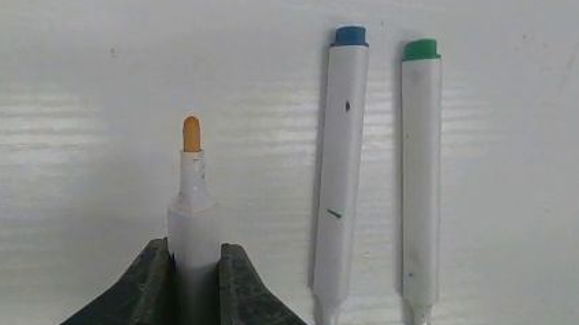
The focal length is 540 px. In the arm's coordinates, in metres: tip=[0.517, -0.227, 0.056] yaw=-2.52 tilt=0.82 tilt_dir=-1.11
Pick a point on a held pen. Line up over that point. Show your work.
Held pen: pixel (195, 218)
Spot straight below the gripper: (198, 251)
Error right in the image: about -0.003 m
Error up in the image: about 0.013 m
Image right, in the arm's axes = (cos(yaw), sin(yaw)) = (cos(-2.52), sin(-2.52)) = (-0.813, -0.582)
Image up, in the arm's axes = (-sin(yaw), cos(yaw)) = (0.582, -0.813)
Move = error right * image right + error up * image up = -0.003 * (-0.813, -0.582) + 0.013 * (0.582, -0.813) = (0.010, -0.009) m
New position = tip + move = (0.517, -0.227) + (0.010, -0.009) = (0.527, -0.236) m
Distance to move = sqrt(0.010^2 + (-0.009)^2) = 0.013 m
Lined up before moving (within 0.02 m)? 0.013 < 0.02, so yes
